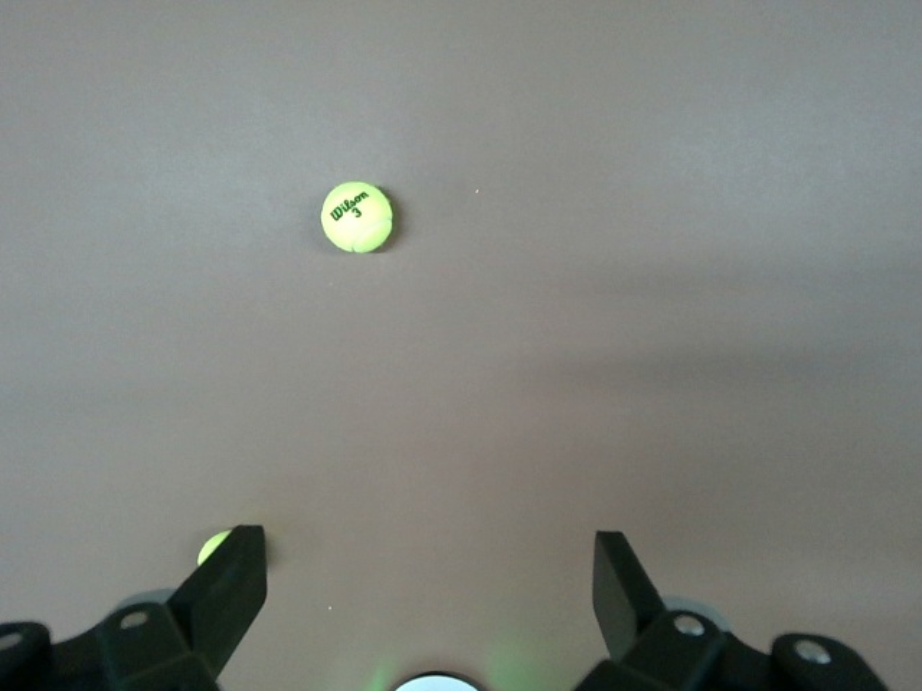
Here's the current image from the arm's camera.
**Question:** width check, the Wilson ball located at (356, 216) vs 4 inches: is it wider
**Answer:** no

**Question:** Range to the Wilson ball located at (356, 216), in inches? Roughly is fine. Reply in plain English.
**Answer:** In camera coordinates, the Wilson ball located at (356, 216) has a depth of 21 inches.

